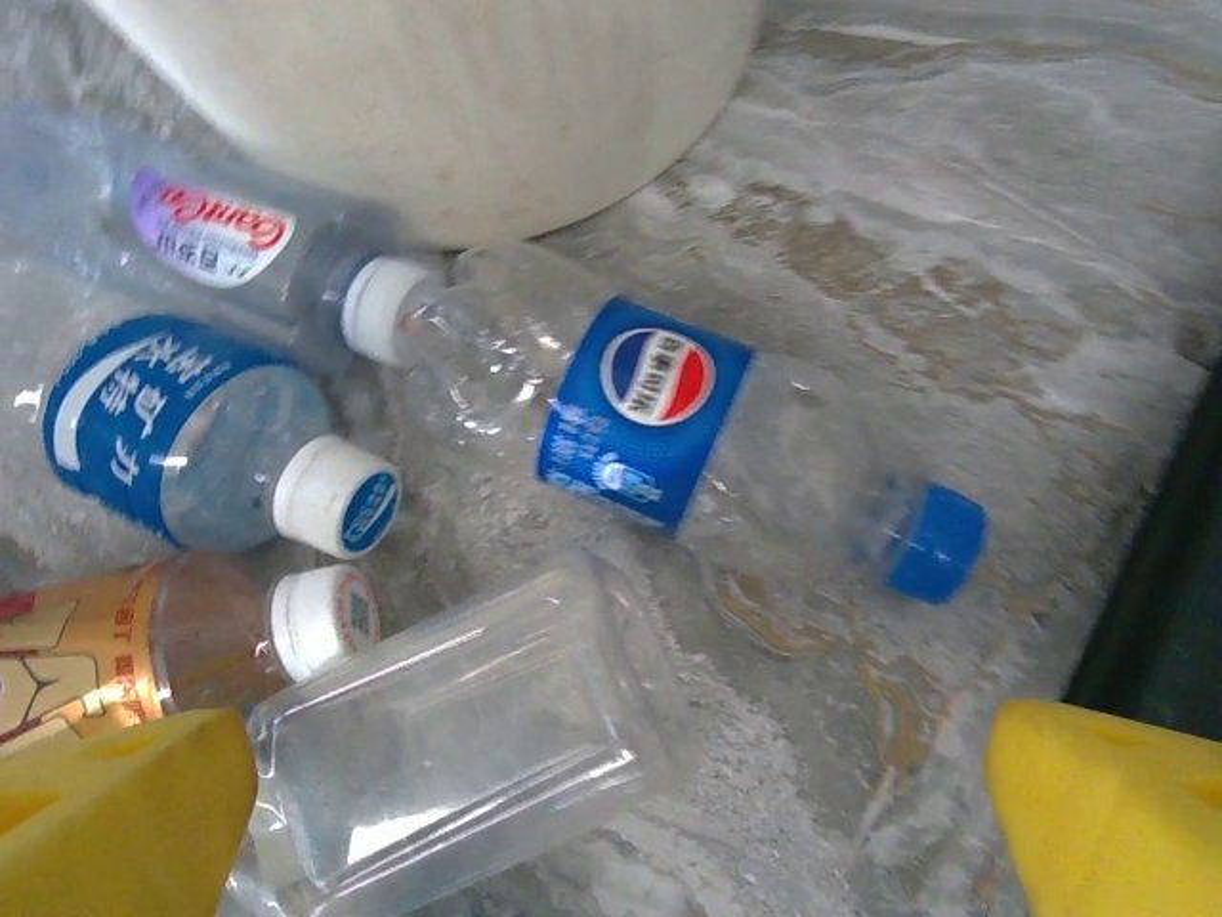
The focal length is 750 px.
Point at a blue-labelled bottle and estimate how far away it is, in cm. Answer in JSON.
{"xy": [201, 438], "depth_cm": 19.4}
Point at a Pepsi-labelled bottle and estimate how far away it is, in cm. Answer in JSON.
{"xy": [732, 447], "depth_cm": 17.8}
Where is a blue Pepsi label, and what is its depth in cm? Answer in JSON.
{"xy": [652, 383], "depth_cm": 18.2}
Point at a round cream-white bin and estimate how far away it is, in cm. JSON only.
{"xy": [499, 119], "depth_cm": 21.0}
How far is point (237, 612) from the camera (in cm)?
19.7
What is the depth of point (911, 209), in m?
0.252
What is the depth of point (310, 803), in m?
0.165
